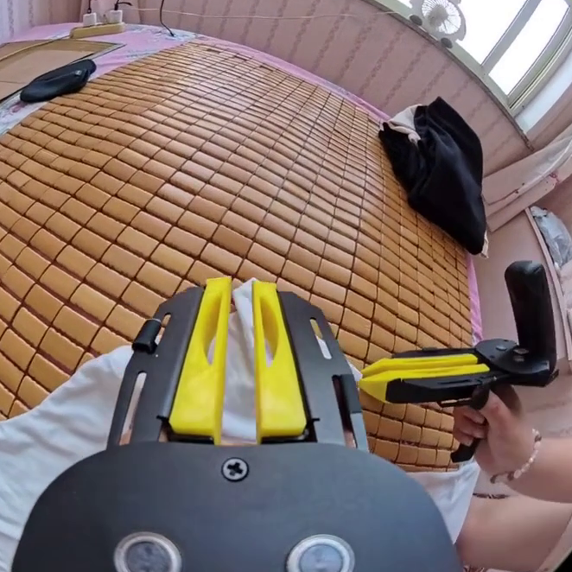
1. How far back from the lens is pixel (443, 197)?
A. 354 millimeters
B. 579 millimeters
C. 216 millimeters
A. 354 millimeters
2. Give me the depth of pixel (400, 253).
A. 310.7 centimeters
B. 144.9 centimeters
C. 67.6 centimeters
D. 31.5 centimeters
D. 31.5 centimeters
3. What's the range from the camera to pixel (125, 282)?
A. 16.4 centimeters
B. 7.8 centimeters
A. 16.4 centimeters
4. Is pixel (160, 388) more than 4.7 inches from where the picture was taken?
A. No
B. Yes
A. No
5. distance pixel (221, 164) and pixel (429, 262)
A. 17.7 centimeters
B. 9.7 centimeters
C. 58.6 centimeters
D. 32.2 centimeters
D. 32.2 centimeters
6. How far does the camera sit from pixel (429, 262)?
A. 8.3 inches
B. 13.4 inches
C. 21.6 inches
B. 13.4 inches
